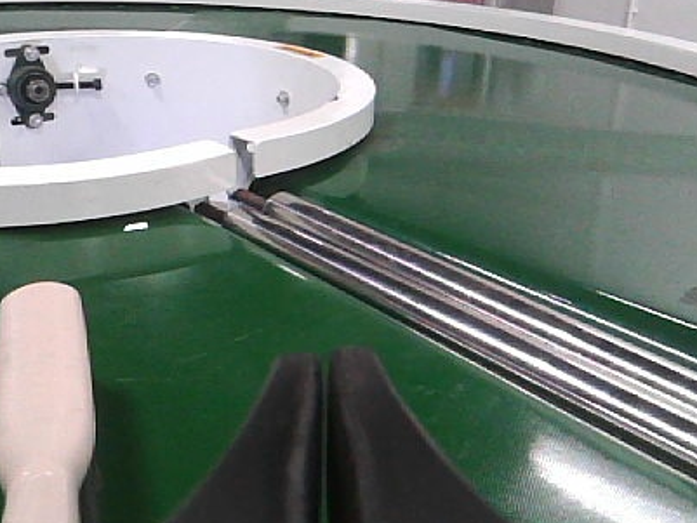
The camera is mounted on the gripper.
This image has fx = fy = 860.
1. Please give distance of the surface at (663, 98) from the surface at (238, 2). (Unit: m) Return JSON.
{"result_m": 0.871}
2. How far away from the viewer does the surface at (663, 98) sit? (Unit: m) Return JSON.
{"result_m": 1.070}
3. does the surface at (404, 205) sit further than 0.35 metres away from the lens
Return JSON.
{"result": true}
